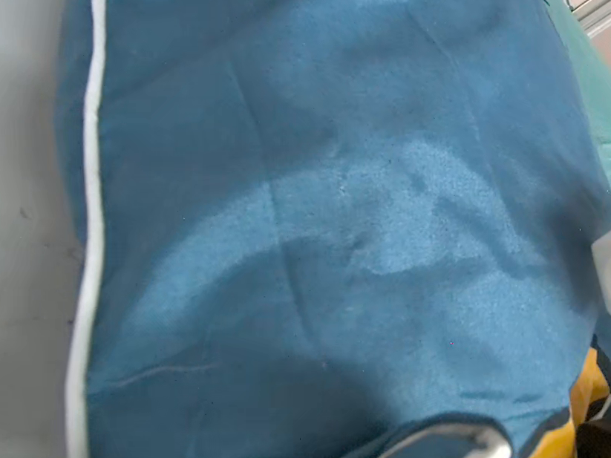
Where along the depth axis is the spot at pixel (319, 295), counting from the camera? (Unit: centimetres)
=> 12.4
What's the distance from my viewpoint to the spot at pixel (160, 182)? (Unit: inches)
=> 5.4
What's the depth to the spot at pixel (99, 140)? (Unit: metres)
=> 0.149
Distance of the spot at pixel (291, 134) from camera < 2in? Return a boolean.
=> false
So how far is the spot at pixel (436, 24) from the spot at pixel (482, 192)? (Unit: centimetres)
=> 5.9
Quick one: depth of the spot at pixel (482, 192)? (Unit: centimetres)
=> 14.4
